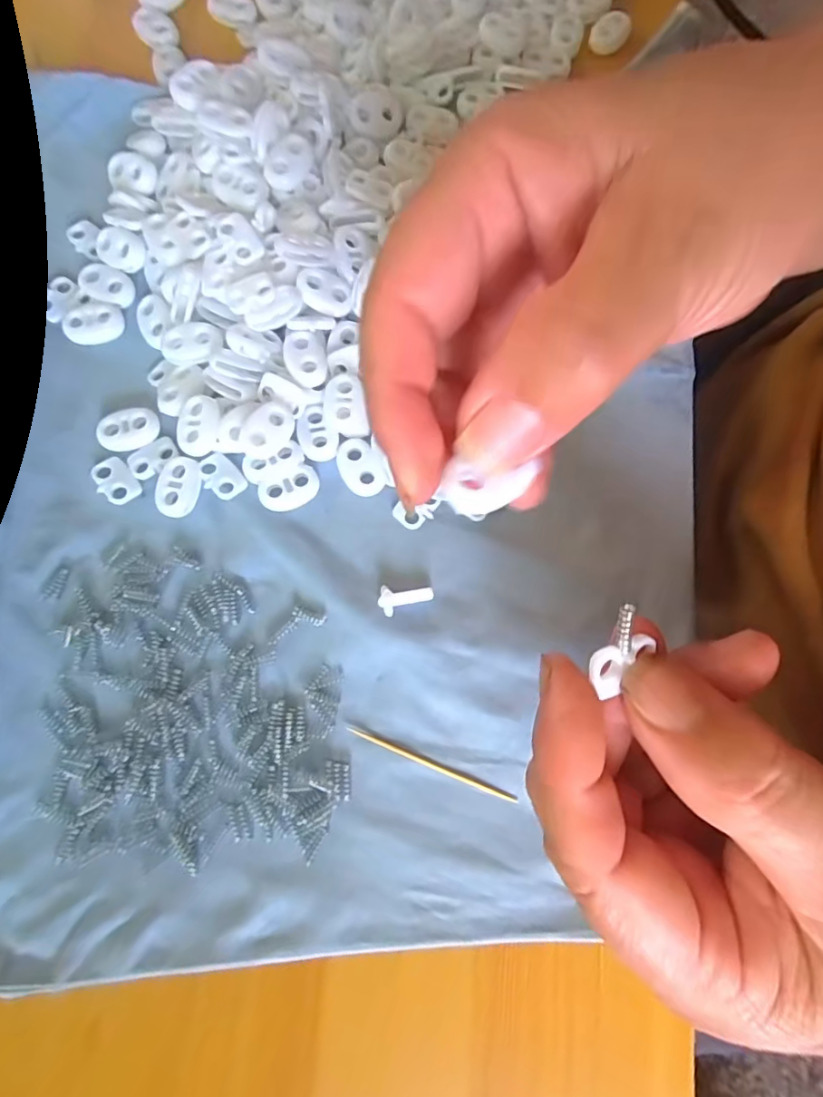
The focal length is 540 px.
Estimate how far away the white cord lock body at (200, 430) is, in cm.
19.6
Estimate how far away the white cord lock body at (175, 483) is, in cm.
19.6
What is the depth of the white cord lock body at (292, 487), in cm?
19.6
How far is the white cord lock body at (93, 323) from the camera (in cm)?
21.0
